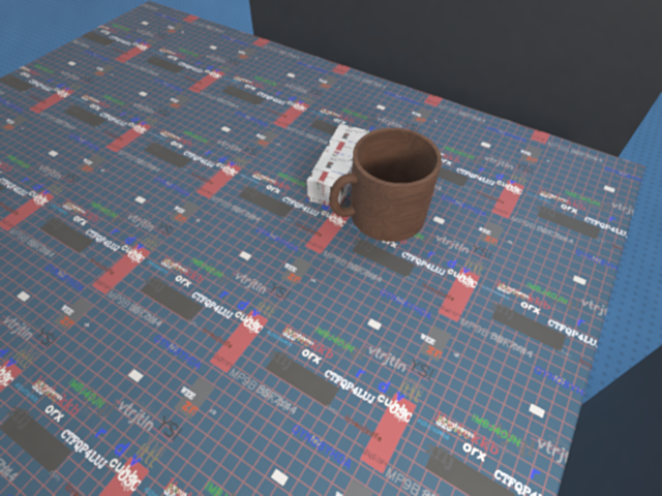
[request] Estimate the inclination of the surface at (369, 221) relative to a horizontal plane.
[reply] 89 deg.
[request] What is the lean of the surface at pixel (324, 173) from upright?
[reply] 90 deg.
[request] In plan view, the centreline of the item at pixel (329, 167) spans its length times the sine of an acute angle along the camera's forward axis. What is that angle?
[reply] 69 deg.
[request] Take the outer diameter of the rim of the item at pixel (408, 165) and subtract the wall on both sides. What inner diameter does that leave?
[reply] 80 mm.
